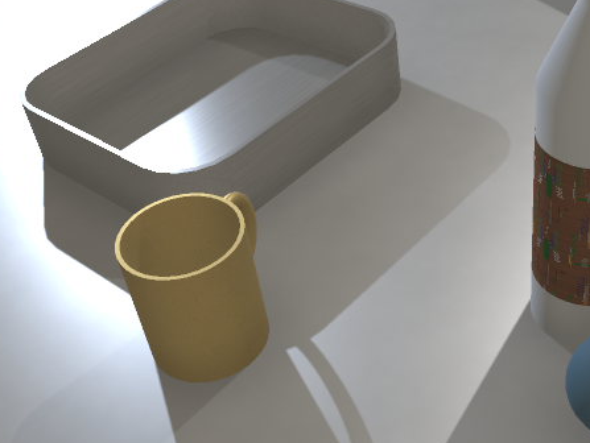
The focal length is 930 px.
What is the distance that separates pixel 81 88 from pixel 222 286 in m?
0.40

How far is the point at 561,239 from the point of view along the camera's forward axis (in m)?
0.56

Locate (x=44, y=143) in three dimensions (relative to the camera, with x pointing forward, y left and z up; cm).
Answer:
(84.6, 22.4, 7.0)

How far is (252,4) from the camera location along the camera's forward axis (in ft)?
3.27

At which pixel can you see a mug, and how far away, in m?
(205,303), 0.596 m

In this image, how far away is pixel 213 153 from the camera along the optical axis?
33.22 inches

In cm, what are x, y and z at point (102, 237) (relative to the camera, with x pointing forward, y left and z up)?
(77.9, 15.9, -1.4)

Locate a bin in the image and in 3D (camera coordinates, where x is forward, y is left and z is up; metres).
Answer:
[214,92], at (0.923, 0.079, 0.127)

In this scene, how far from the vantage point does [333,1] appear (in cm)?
90.7

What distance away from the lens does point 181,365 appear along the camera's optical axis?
63.4 centimetres

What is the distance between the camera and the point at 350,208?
761mm

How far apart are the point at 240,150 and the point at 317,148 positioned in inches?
3.72

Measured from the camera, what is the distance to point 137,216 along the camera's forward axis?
634 mm

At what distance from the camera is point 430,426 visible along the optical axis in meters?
0.58
